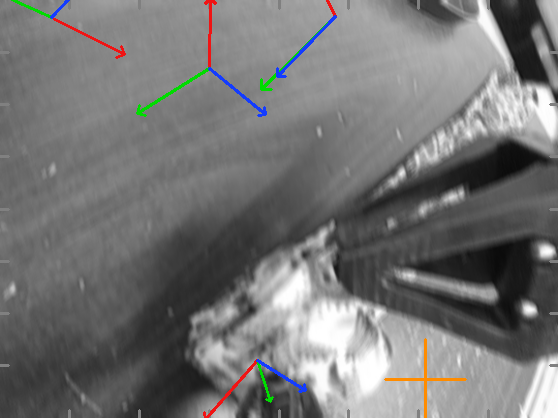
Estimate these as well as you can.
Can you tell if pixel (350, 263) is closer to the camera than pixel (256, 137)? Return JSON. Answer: {"answer": true}
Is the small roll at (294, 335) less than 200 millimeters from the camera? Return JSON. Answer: {"answer": true}
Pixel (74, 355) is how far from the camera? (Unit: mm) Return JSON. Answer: {"answer_mm": 98}
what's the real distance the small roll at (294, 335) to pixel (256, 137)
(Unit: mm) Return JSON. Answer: {"answer_mm": 100}
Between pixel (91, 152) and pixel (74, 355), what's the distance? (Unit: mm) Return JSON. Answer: {"answer_mm": 77}
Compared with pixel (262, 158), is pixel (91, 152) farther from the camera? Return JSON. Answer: {"answer": false}
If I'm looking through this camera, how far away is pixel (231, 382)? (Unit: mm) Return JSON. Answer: {"answer_mm": 93}
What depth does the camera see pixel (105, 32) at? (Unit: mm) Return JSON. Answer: {"answer_mm": 140}
